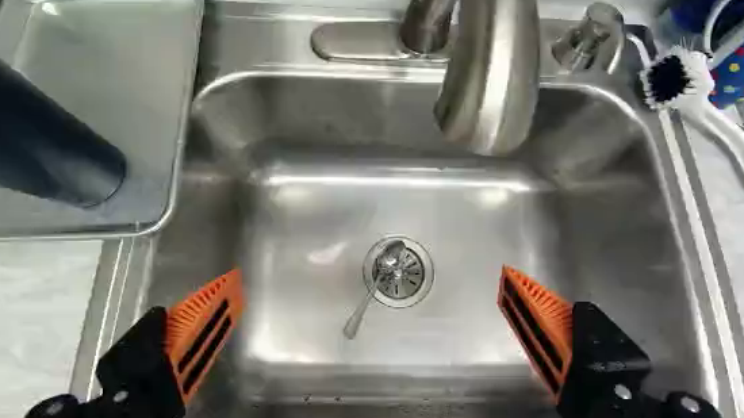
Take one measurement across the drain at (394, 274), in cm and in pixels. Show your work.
Physical span ≈ 10.9 cm
Edges: (374, 295), (422, 247)
Span in pixels = √((422 - 374)² + (295 - 247)²) = 68 px
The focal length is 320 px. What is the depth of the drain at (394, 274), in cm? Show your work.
Depth = focal length · physical span / span in pixels = 320 · 10.9 / 68 = 51.3 cm
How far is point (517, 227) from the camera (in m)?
0.552
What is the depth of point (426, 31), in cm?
34.5
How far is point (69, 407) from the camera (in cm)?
10.1
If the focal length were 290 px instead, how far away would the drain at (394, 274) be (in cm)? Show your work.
Depth = focal length · physical span / span in pixels = 290 · 10.9 / 68 = 46.5 cm
